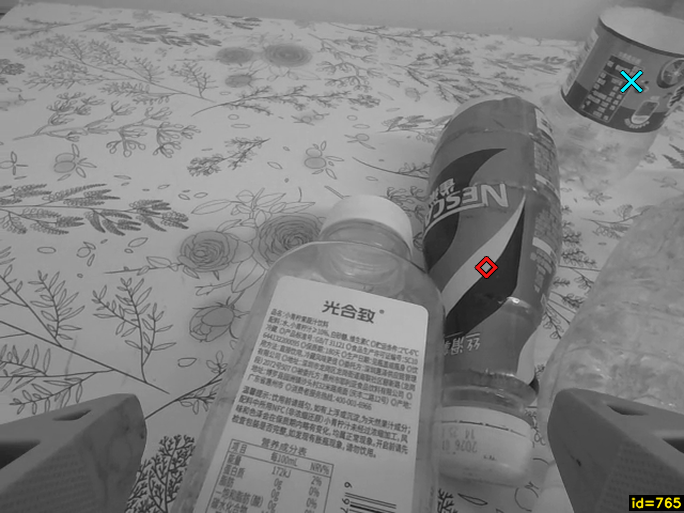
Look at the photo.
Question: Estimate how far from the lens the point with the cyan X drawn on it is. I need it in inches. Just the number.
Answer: 8.2

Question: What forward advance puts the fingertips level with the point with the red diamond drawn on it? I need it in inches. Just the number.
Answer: 2.7

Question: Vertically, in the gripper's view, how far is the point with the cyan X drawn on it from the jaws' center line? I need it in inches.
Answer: 2.4 up

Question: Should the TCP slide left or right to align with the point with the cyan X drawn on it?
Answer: right

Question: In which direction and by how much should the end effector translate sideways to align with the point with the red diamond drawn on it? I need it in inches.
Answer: 2.0 to the right

